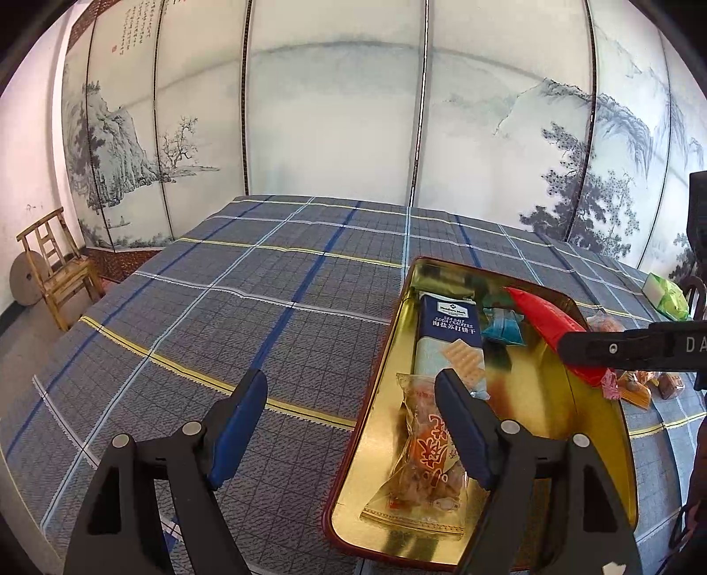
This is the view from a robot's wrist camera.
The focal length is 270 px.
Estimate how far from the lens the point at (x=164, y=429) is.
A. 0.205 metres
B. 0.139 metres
B
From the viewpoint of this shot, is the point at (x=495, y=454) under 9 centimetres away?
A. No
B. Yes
B
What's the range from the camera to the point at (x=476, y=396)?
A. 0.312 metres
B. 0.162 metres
B
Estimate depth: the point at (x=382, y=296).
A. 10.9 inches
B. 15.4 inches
A
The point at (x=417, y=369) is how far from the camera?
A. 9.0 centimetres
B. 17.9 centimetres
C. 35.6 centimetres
B
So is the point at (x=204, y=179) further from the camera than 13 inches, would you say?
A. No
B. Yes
B
